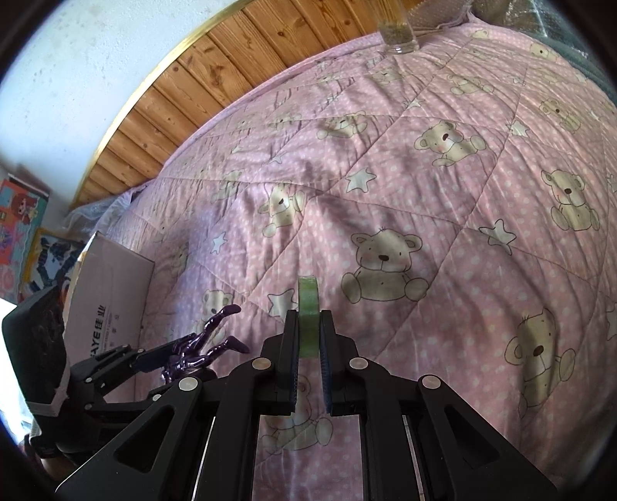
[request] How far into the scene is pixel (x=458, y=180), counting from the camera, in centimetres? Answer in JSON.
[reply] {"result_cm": 14.7}
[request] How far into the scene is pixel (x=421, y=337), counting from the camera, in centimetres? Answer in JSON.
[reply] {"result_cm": 12.1}
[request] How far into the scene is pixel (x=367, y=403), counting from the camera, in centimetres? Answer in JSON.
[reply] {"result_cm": 6.0}
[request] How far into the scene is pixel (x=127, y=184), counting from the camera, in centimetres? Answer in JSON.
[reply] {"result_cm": 62.1}
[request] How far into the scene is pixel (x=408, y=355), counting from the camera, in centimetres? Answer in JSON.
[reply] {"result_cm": 12.1}
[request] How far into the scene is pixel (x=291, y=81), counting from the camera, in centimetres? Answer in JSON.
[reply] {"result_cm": 40.0}
